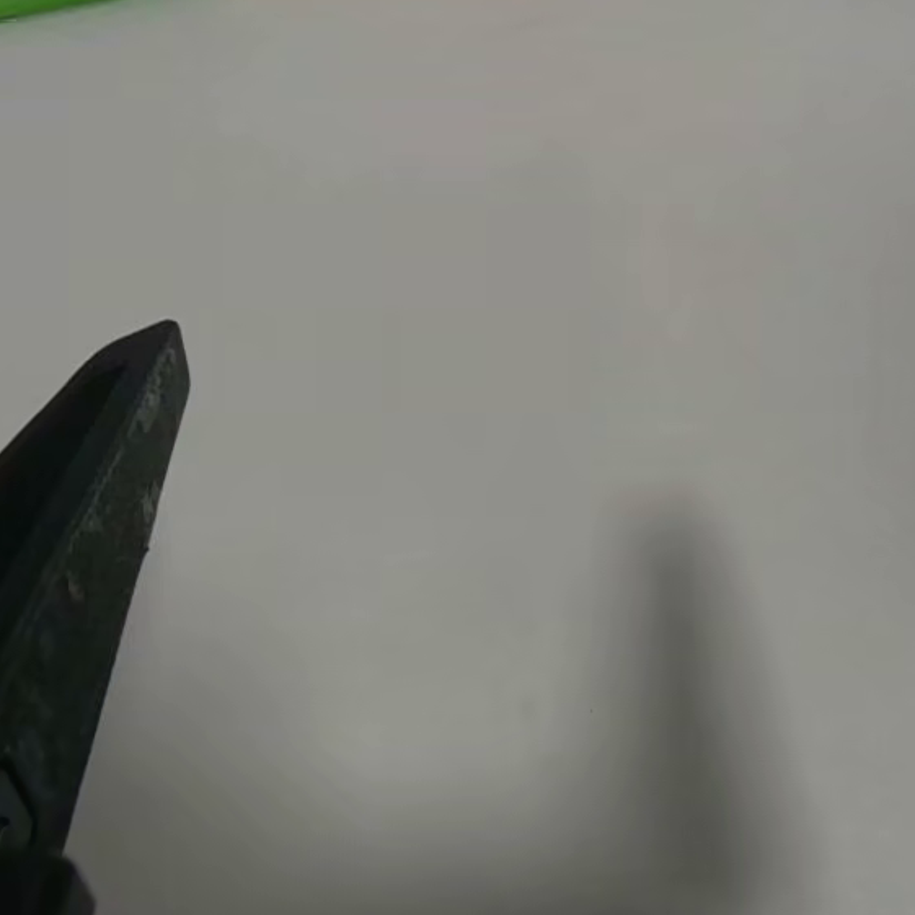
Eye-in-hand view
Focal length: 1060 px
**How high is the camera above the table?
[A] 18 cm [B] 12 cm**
[A]

